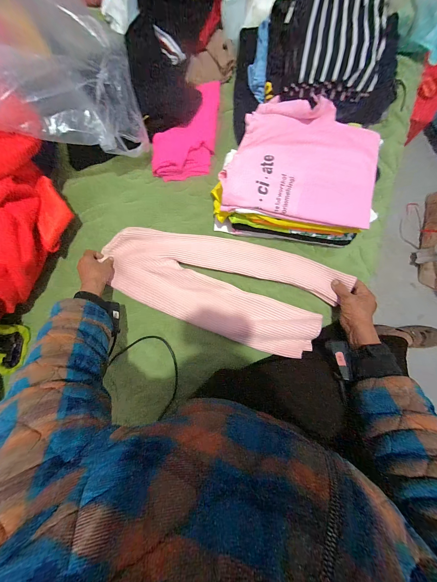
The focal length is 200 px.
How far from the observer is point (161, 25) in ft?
1.531

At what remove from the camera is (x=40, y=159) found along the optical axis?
0.525 meters

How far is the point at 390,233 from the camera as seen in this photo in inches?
37.18

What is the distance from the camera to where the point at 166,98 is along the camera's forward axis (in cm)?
51.3

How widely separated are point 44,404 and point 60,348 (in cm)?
9.6

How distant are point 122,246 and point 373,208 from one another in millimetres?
606

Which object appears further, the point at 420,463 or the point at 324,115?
the point at 324,115

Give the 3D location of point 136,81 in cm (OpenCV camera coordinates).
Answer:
(-19.4, -49.3, 48.1)

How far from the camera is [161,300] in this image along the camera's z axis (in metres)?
0.468

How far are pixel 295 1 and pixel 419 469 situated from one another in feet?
2.295

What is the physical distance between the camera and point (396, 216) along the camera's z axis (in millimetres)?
914

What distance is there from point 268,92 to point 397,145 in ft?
1.131

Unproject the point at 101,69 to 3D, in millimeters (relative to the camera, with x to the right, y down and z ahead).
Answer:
(-213, -403, 372)

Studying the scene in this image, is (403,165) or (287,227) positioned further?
(403,165)

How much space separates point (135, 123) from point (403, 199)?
1.093 metres

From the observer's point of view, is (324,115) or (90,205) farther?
(90,205)

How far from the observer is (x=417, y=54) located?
49.4 centimetres

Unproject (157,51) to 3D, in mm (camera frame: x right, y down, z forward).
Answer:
(-143, -562, 479)

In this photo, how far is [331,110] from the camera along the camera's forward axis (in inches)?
15.20

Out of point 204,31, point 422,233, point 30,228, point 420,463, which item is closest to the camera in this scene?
point 420,463

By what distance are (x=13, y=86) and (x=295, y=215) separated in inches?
20.53

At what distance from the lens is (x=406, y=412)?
0.889 ft

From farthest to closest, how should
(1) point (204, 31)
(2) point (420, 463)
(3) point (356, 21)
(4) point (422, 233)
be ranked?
(4) point (422, 233) → (1) point (204, 31) → (3) point (356, 21) → (2) point (420, 463)
